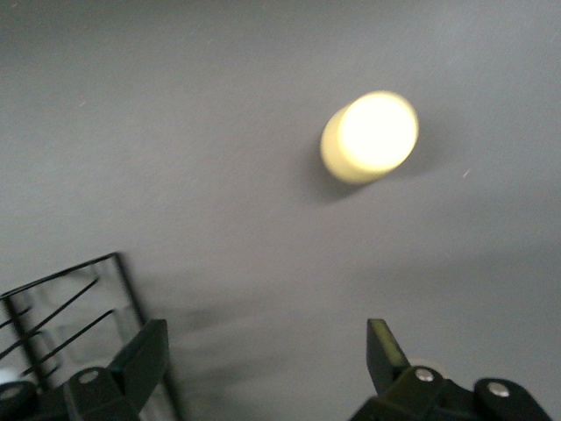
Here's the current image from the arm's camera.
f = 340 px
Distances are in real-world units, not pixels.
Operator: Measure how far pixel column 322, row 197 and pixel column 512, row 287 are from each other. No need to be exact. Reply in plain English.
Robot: The direct distance between pixel column 322, row 197 and pixel column 512, row 287 works out to 212 mm.
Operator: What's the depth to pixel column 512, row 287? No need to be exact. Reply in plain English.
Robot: The range from the camera to pixel column 512, row 287 is 339 mm.
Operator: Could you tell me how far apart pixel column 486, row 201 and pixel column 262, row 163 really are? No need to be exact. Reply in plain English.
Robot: Pixel column 486, row 201 and pixel column 262, row 163 sit about 224 mm from each other.
